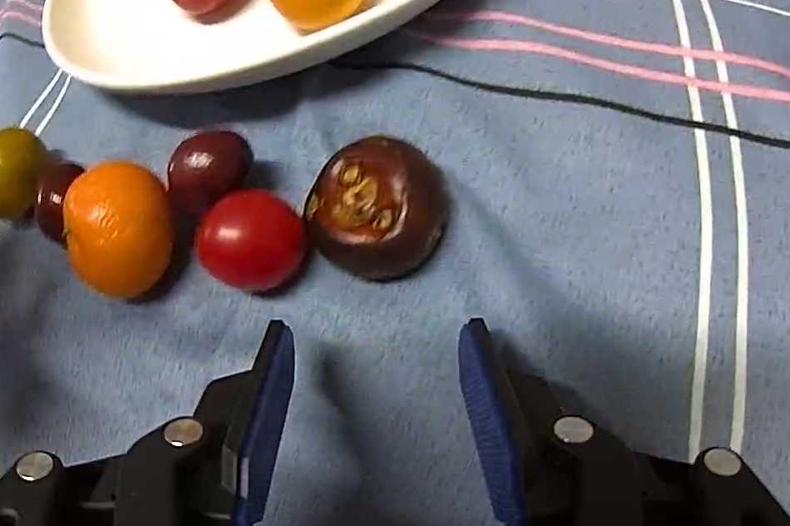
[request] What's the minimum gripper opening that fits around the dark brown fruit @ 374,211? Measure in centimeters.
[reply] 4.0 cm
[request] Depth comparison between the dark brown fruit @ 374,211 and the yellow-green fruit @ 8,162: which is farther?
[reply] the yellow-green fruit
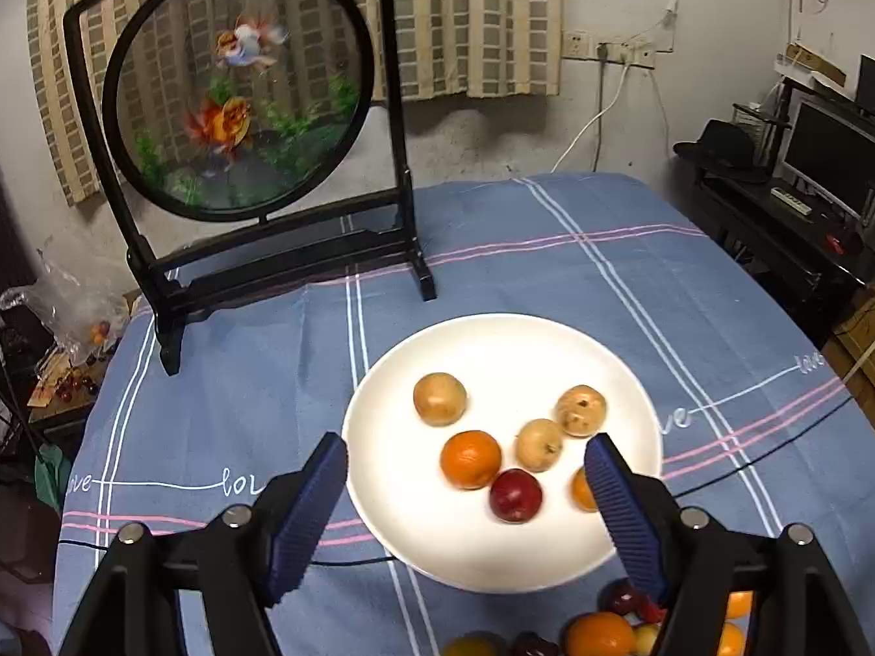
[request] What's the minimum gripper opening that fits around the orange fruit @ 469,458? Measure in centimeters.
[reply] 4.4 cm
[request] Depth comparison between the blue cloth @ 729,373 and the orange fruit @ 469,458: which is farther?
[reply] the blue cloth
